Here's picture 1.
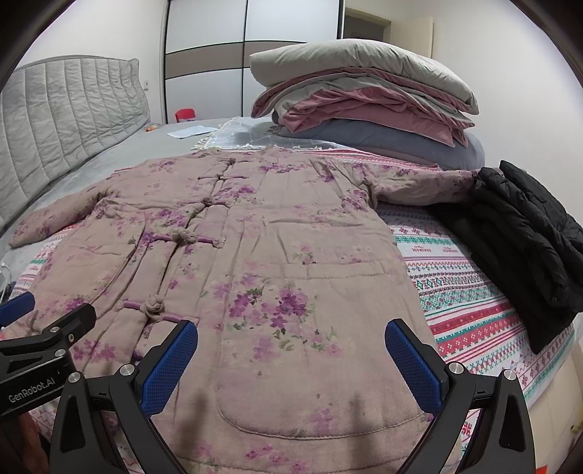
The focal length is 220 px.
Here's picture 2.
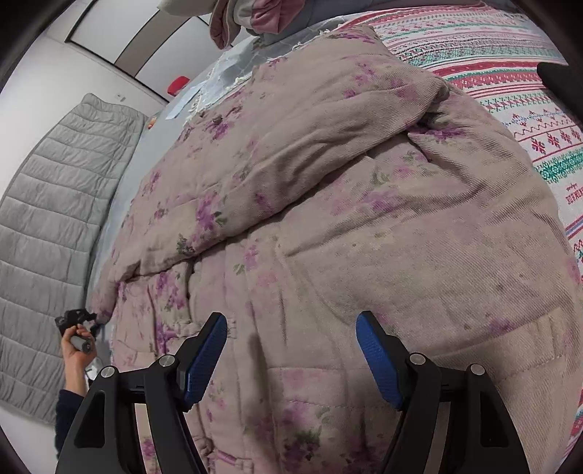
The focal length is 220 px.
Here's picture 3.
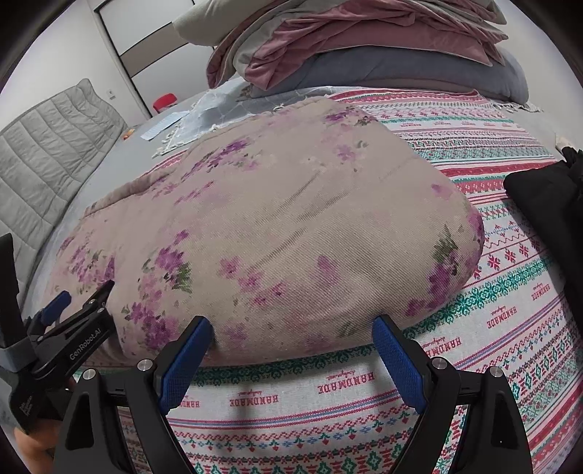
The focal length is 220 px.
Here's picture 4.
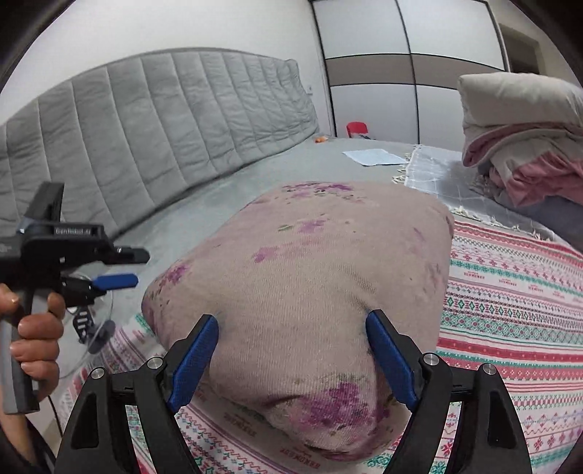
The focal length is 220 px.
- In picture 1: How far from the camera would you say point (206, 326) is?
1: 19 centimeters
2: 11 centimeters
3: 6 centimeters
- 1: 19 centimeters
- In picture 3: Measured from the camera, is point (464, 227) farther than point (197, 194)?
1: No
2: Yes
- 1: No
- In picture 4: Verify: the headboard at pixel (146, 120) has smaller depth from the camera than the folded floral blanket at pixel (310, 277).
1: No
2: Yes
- 1: No
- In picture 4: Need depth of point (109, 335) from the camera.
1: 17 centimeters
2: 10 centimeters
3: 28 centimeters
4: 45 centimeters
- 3: 28 centimeters
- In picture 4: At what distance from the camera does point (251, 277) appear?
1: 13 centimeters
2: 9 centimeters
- 1: 13 centimeters
